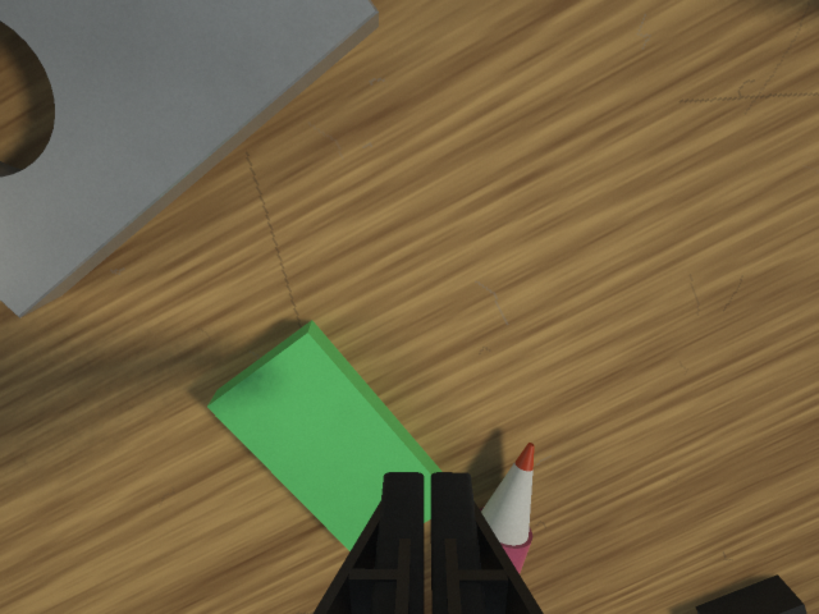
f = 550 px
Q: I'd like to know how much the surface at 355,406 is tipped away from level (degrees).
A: about 0°
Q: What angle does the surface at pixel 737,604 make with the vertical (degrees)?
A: about 0°
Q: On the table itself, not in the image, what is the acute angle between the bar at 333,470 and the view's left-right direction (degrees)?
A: about 54°
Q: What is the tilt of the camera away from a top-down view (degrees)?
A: about 18°
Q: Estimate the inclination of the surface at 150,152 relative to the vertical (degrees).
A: about 90°
